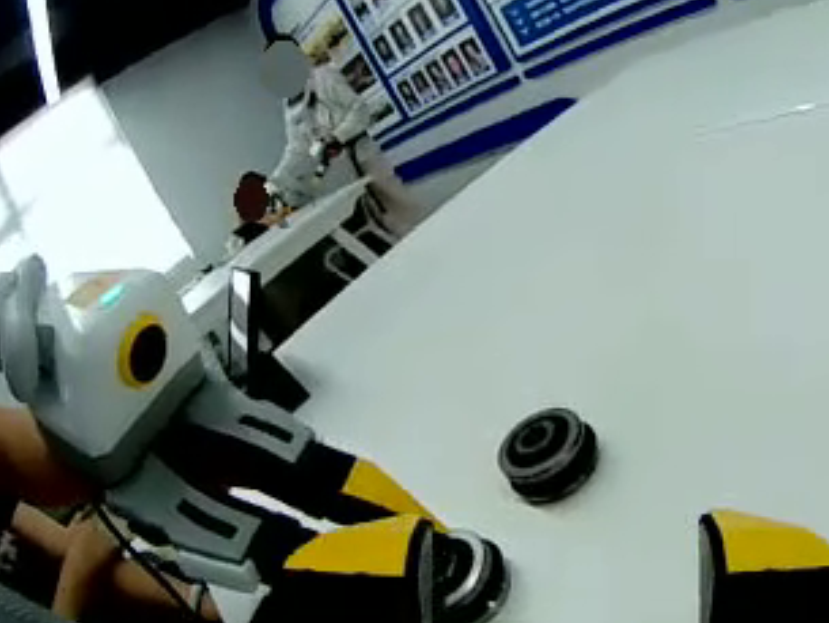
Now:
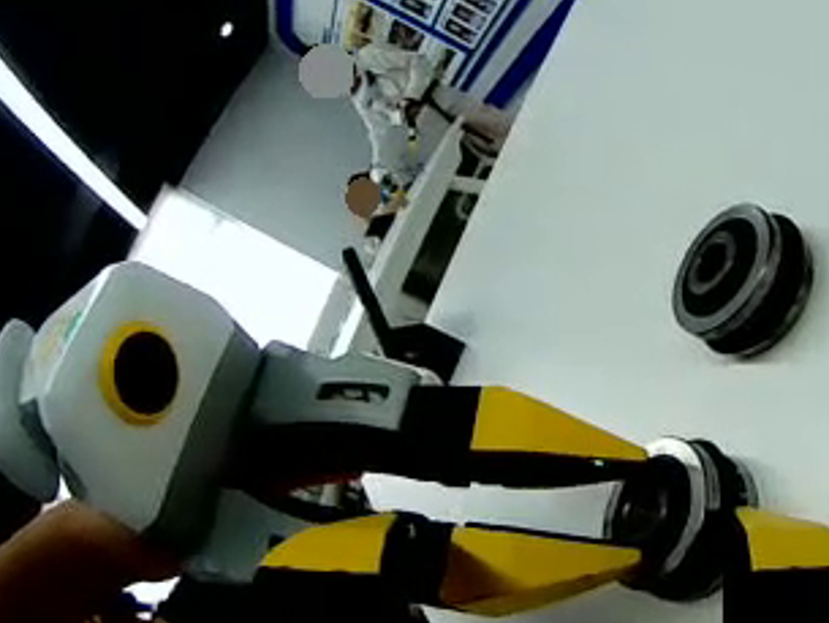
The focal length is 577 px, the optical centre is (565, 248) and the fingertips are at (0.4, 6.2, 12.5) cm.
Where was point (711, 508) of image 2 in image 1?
[479, 583]
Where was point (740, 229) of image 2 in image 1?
[560, 424]
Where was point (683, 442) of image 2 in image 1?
[478, 537]
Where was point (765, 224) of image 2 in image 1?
[577, 427]
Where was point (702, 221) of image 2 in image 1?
[536, 407]
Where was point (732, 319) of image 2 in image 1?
[533, 476]
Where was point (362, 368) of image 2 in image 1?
[276, 414]
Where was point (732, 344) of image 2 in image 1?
[527, 490]
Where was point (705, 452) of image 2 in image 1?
[488, 549]
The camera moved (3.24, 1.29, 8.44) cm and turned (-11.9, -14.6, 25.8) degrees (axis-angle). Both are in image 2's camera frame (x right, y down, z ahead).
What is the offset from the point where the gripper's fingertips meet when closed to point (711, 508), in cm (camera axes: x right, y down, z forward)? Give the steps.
In image 1: (479, 583)
Lens distortion: too large to triangulate
Depth ≈ 12.1 cm
Right of the camera ≈ 3.4 cm
Down from the camera ≈ 6.0 cm
Offset = (right, down, depth) - fingertips = (3.4, 6.0, 12.1) - (0.4, 6.2, 12.5) = (3.0, -0.2, -0.4) cm
Would closing now pinch that exact spot? maybe
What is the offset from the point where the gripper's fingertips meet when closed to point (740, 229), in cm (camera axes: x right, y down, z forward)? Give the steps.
In image 1: (560, 424)
Lens distortion: too large to triangulate
Depth ≈ 16.0 cm
Right of the camera = (x - centre x) · depth / focal length = (740 - 565) · 16.0 / 577 = 4.9 cm
Down from the camera = (y - centre y) · depth / focal length = (229 - 248) · 16.0 / 577 = -0.5 cm
Offset = (right, down, depth) - fingertips = (4.9, -0.5, 16.0) - (0.4, 6.2, 12.5) = (4.5, -6.7, 3.5) cm
Would closing now pinch that exact spot? no
